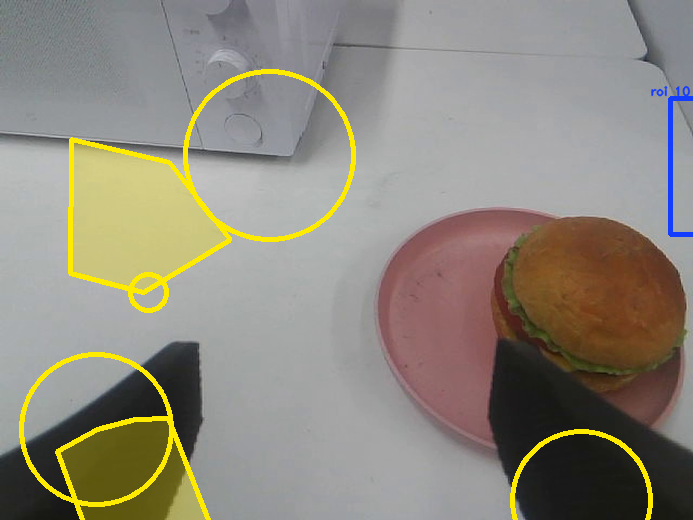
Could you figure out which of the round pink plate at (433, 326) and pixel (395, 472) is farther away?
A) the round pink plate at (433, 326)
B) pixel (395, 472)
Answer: A
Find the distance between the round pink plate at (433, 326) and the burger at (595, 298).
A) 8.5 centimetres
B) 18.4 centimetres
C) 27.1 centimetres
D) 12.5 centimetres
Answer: D
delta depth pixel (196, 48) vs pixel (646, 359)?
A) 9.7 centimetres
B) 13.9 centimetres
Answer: B
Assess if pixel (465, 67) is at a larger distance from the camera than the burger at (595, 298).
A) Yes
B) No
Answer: A
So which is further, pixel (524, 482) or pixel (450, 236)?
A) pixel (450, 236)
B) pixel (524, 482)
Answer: A
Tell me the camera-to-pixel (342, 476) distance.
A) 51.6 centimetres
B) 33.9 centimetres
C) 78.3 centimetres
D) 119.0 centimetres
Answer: B
